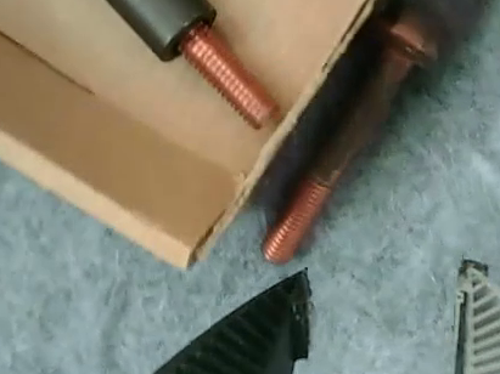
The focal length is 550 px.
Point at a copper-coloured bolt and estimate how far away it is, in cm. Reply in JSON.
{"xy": [409, 41], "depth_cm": 12.4}
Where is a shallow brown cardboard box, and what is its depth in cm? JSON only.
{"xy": [48, 81], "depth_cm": 14.6}
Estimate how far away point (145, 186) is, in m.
0.132
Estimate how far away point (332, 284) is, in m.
0.159
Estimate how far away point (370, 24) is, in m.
0.129
